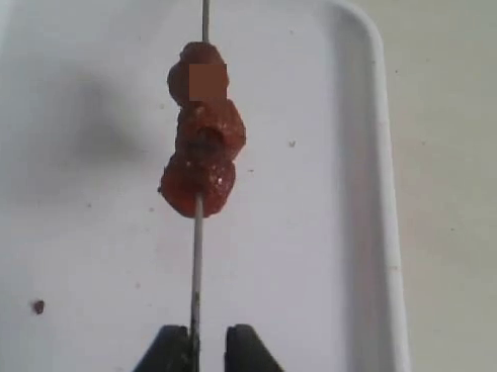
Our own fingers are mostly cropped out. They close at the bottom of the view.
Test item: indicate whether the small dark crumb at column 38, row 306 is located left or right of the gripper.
left
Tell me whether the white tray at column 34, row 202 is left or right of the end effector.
left
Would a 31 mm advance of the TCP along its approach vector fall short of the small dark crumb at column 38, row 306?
yes
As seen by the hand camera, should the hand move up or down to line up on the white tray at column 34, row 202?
up
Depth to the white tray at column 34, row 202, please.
197 mm
